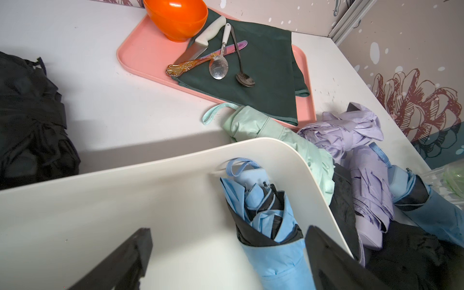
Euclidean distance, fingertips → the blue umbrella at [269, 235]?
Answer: About 0.079 m from the blue umbrella at [269, 235].
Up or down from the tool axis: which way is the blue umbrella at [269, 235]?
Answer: For pointing at the blue umbrella at [269, 235], the required vertical shift in the tool frame is down.
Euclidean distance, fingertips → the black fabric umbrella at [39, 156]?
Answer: About 0.171 m from the black fabric umbrella at [39, 156].
